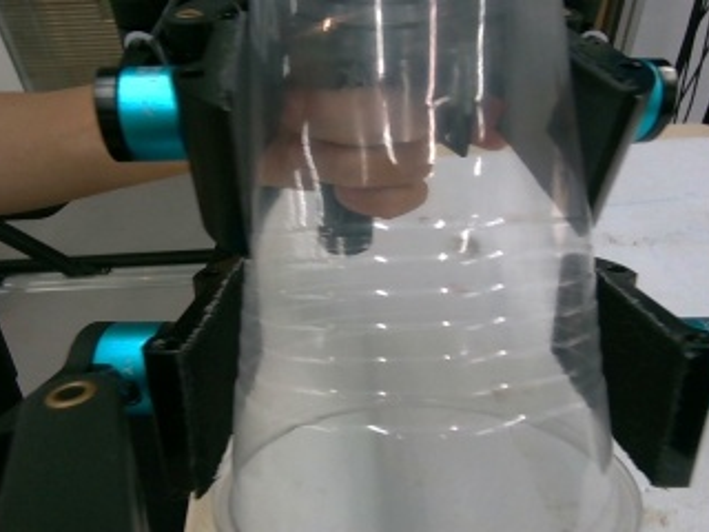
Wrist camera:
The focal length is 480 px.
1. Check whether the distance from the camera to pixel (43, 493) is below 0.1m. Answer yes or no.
Yes
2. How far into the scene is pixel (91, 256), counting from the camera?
1.603m
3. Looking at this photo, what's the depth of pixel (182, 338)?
0.076m
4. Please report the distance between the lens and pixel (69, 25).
2.007m
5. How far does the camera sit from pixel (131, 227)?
1.839m
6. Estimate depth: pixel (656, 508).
0.200m
